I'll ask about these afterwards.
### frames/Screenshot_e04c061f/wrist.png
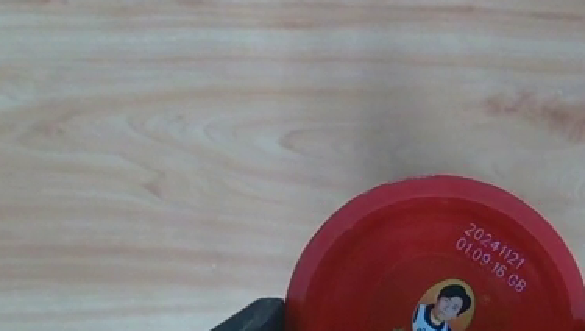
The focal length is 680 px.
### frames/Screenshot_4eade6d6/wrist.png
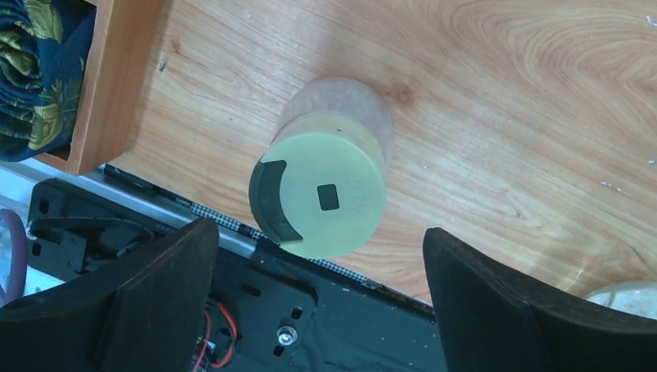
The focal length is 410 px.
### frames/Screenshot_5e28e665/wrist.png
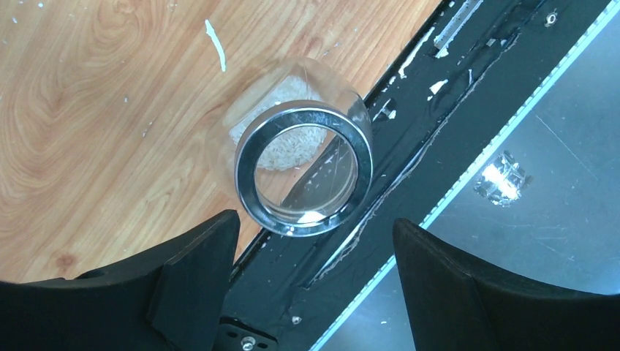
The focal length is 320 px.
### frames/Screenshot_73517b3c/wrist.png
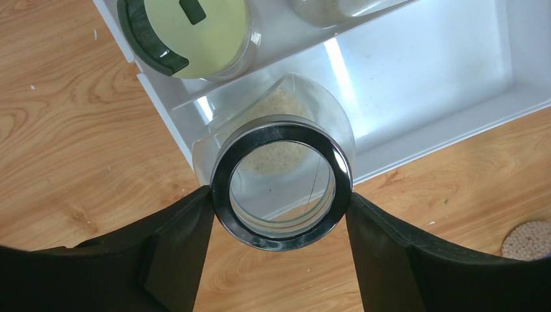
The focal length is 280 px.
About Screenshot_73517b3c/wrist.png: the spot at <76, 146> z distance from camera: 22.6cm
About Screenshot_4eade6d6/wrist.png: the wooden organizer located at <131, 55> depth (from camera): 21.6cm
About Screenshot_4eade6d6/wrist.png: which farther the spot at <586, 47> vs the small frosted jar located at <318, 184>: the spot at <586, 47>
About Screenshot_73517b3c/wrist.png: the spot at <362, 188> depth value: 26.2cm
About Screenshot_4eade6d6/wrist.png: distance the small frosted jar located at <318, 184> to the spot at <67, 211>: 21.3cm
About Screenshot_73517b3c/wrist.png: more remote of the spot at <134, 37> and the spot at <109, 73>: the spot at <109, 73>
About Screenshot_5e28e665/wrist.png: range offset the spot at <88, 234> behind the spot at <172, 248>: 15.1cm
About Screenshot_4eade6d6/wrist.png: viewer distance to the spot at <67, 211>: 26.7cm
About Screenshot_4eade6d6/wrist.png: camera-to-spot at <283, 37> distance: 22.7cm
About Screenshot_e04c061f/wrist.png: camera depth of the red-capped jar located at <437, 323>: 13.5cm
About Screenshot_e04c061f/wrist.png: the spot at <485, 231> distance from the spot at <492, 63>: 15.1cm
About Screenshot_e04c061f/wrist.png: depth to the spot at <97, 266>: 29.8cm
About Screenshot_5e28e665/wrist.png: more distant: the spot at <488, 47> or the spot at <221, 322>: the spot at <221, 322>
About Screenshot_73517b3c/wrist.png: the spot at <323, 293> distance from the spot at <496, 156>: 22.0cm
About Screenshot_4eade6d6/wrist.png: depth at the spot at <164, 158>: 25.8cm
